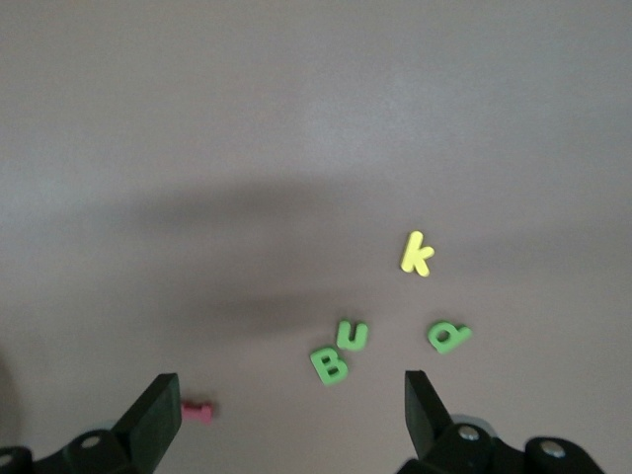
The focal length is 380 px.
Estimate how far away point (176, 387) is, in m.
0.145
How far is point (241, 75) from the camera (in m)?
0.284
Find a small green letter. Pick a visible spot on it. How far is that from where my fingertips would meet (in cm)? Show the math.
Where the fingertips would meet: at (292, 377), depth ≈ 16.4 cm
Small green letter: at (332, 369), depth ≈ 32.6 cm
Forward = object depth − fingertip depth = 32.6 − 16.4 = 16.2 cm
Right of the fingertips ≈ 2.3 cm
Down from the fingertips ≈ 5.2 cm
Total distance = √(forward² + right² + down²) = √(16.2² + 2.3² + 5.2²) = 17.2 cm
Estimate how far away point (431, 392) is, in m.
0.128
